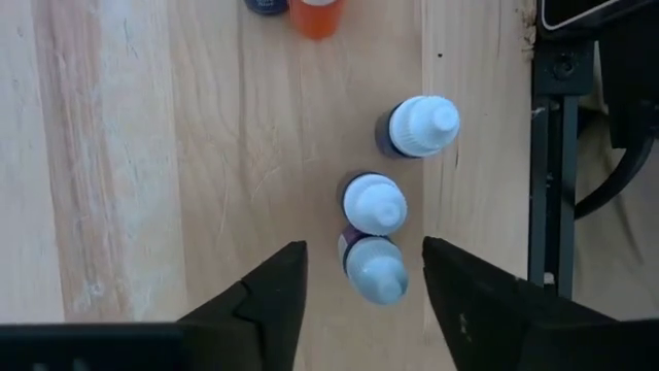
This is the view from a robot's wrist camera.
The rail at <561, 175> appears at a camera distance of 13.6 centimetres.
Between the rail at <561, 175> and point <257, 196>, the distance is 12.3 centimetres.
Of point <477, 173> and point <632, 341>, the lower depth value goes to point <632, 341>.
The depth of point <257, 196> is 12.7 centimetres.
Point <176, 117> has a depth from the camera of 12.2 centimetres.
